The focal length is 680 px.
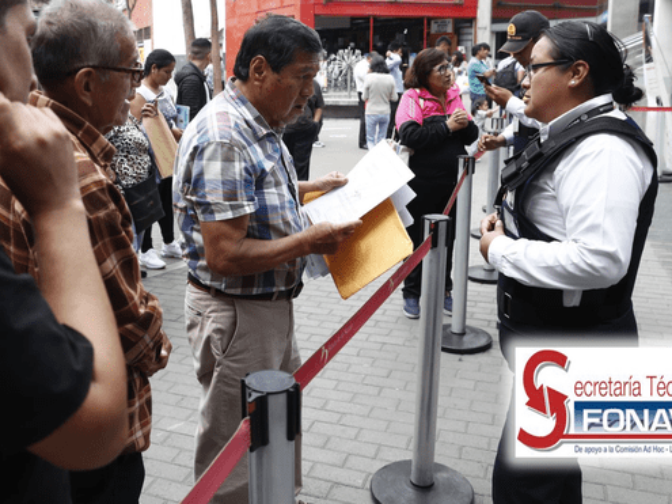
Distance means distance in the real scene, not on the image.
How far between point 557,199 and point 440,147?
2893mm

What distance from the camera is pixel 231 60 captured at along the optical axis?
28031 millimetres

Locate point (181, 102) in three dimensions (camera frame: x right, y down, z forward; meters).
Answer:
(-1.90, -1.84, 8.39)

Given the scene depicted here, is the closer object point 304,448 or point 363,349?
point 304,448

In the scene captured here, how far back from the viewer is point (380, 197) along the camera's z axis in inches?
98.1

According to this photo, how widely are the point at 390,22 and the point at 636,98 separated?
2619 centimetres

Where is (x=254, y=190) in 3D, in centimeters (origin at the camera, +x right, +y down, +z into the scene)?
(-28, -21, 234)

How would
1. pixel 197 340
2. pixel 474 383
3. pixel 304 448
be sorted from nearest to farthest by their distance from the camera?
pixel 197 340, pixel 304 448, pixel 474 383

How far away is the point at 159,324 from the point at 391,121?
12.7 meters

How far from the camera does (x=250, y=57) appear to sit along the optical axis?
7.91ft

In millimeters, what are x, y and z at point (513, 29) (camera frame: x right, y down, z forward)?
(1410, -1765, 5385)

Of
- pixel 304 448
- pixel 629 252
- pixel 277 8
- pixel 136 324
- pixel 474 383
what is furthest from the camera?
pixel 277 8

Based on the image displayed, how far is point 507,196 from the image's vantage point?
8.29 ft

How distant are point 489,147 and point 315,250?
3.02 m

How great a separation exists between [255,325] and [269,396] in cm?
118

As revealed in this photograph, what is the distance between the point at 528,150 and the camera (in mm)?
2376

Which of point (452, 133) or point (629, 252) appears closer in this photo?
point (629, 252)

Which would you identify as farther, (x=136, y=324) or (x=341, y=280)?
(x=341, y=280)

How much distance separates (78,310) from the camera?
2.98 ft

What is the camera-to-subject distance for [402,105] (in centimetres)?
517

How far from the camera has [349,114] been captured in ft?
73.2

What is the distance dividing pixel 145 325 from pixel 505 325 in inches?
58.4

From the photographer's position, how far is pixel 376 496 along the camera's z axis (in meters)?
3.08
